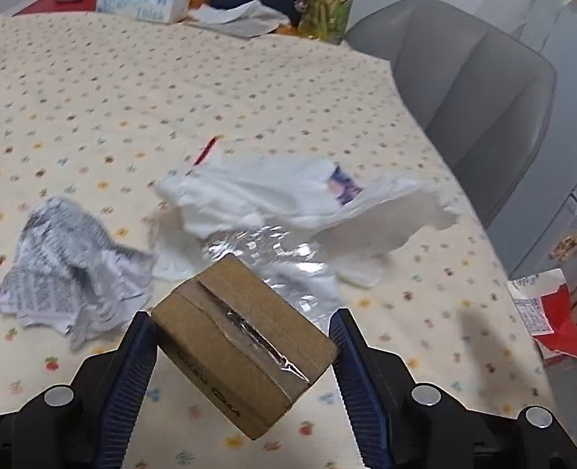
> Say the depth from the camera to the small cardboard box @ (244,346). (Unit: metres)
About 0.102 m from the camera.
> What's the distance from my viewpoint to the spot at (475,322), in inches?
It's 10.6 in away.
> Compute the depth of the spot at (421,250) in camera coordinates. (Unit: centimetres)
Looks like 31.2 cm.
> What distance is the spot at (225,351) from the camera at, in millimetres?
It's roughly 101 mm from the lens.
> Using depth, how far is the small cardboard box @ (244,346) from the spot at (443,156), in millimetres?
~756 mm
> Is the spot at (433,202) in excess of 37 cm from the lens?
no
